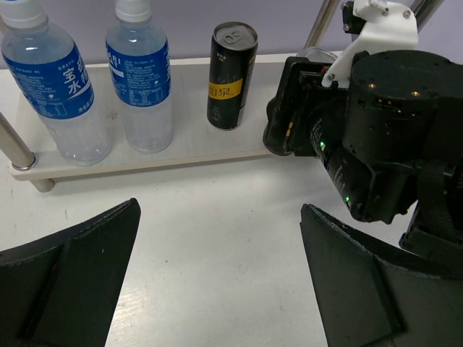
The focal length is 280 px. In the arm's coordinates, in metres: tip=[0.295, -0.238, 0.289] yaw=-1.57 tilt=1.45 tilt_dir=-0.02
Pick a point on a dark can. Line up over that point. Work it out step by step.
Dark can: pixel (234, 48)
Spot straight below the gripper: (188, 297)
Gap right in the picture ~ 0.016 m
Gap up in the picture ~ 0.229 m
Picture right, in the arm's axes = (cos(yaw), sin(yaw)) = (cos(-1.57), sin(-1.57)) = (0.001, -1.000)
Picture up, in the arm's axes = (-sin(yaw), cos(yaw)) = (1.000, 0.001)
Move = gap right * picture right + gap up * picture up = 0.016 * (0.001, -1.000) + 0.229 * (1.000, 0.001) = (0.229, -0.016) m
New position = tip + move = (0.295, -0.238) + (0.229, -0.016) = (0.524, -0.254) m
Length of the move = sqrt(0.229**2 + (-0.016)**2) = 0.230 m
Lined up before moving (within 0.02 m)? 0.230 >= 0.02, so no
